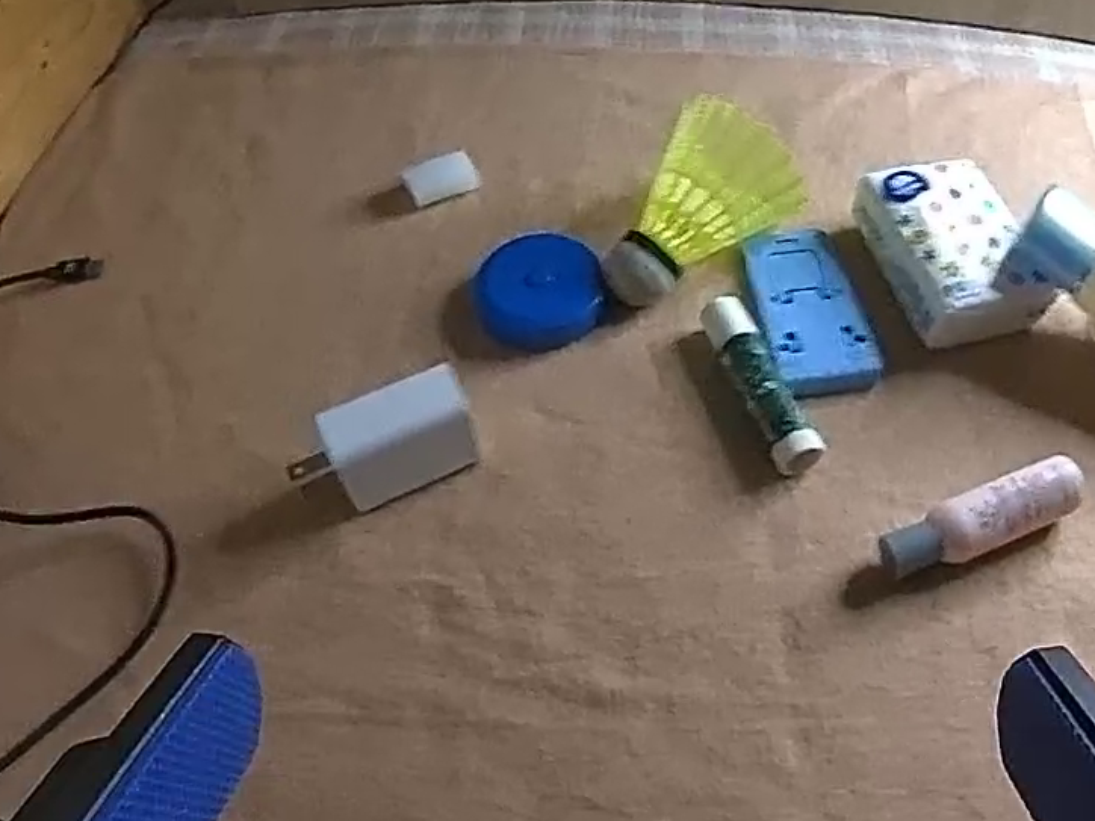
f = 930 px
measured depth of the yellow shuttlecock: 347 mm
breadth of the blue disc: 50 mm
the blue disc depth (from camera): 355 mm
